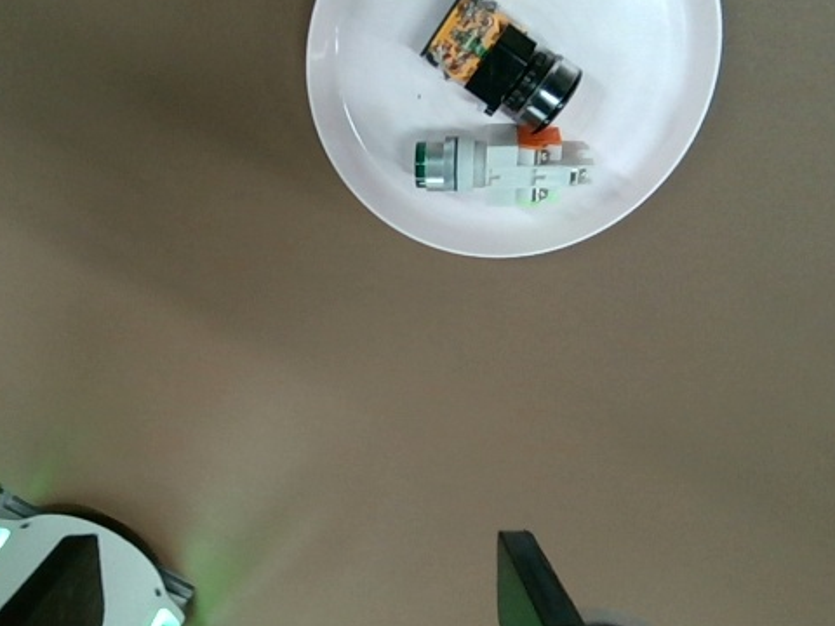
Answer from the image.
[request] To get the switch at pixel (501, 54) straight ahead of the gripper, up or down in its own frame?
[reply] up
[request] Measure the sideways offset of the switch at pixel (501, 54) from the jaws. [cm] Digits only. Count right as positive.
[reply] +8.1
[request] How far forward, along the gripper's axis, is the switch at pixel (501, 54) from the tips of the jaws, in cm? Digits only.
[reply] 14.4
